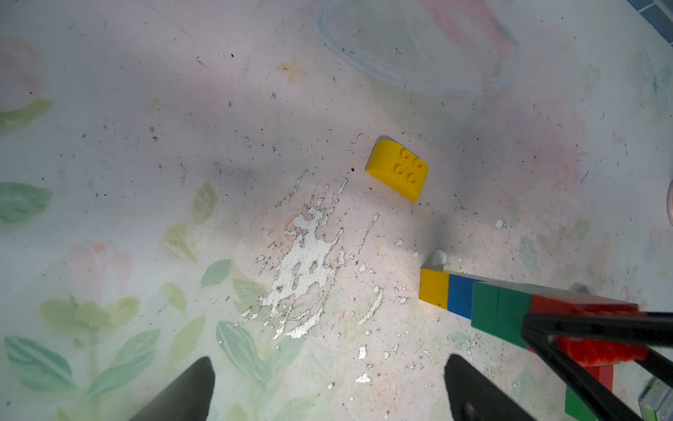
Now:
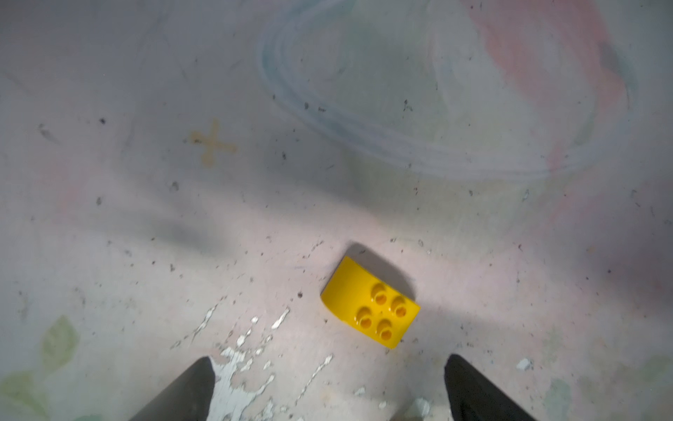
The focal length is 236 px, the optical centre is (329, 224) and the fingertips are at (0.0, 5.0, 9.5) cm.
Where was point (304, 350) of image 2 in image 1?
[359, 210]
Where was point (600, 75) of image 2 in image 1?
[497, 37]
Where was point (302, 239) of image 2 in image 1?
[349, 131]
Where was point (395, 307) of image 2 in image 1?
[416, 162]
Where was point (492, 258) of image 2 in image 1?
[463, 146]
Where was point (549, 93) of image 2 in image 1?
[472, 46]
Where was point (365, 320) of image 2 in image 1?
[399, 171]
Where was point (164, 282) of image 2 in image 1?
[269, 159]
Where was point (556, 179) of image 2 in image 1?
[488, 96]
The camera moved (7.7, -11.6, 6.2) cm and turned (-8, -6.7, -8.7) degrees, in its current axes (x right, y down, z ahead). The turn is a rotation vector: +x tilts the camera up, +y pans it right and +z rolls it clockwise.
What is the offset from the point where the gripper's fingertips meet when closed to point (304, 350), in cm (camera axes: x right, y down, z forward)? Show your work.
In image 1: (359, 210)
Lens distortion: small
Without the rotation = (359, 210) rotated by (8, 6.7, 8.7) degrees = (393, 183)
Shift in y = 183 - 350 = -167 px
Pixels from centre = 183 - 224 = -41 px
Depth = (focal length * move down - pixels from centre * move ahead) / shift = (236 * (-11.6) - (-41) * 6.2) / (-167) = (-2737.6 - (-254.2)) / (-167) = -2483.4 / (-167) = 14.9 cm
Right of the camera ≈ -1.5 cm
Down from the camera ≈ 7.4 cm
Offset = (right, down, depth) - fingertips = (-1.5, 7.4, 14.9) - (0.0, 5.0, 9.5) = (-1.5, 2.4, 5.4) cm
Between the fingers? no
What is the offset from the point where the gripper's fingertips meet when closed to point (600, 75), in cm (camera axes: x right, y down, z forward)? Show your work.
In image 1: (497, 37)
Lens distortion: small, but non-square pixels can throw off triangulation
Depth ≈ 16.8 cm
Right of the camera ≈ 19.3 cm
Down from the camera ≈ -10.0 cm
Offset = (right, down, depth) - fingertips = (19.3, -10.0, 16.8) - (0.0, 5.0, 9.5) = (19.3, -15.0, 7.3) cm
Between the fingers? no
